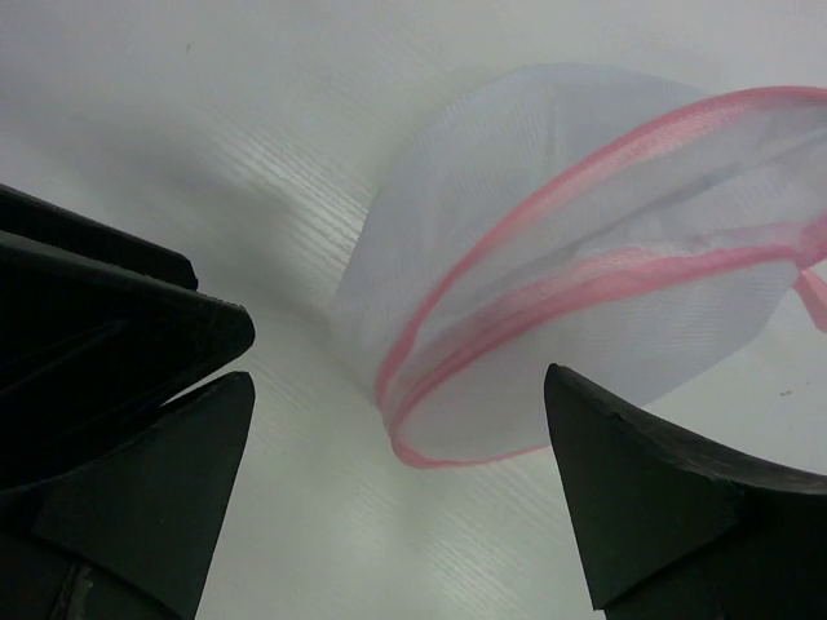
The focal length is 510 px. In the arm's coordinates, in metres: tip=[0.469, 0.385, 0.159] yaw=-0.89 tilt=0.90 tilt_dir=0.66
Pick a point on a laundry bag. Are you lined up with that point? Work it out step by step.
Laundry bag: pixel (607, 222)
Going straight down, the gripper lands at: (402, 355)
Error right in the image ≈ 0.107 m
Error up in the image ≈ 0.067 m
Image right, in the arm's axes = (cos(yaw), sin(yaw)) = (cos(-0.89), sin(-0.89)) = (0.629, -0.777)
Image up, in the arm's axes = (-sin(yaw), cos(yaw)) = (0.777, 0.629)
Move = error right · image right + error up · image up = 0.107 · (0.629, -0.777) + 0.067 · (0.777, 0.629) = (0.119, -0.041) m
Goal = tip + move = (0.469, 0.385) + (0.119, -0.041) = (0.588, 0.344) m
Length of the move = √(0.119² + (-0.041)²) = 0.126 m
Lined up (within 0.02 m)? 0.126 ≥ 0.02, so no
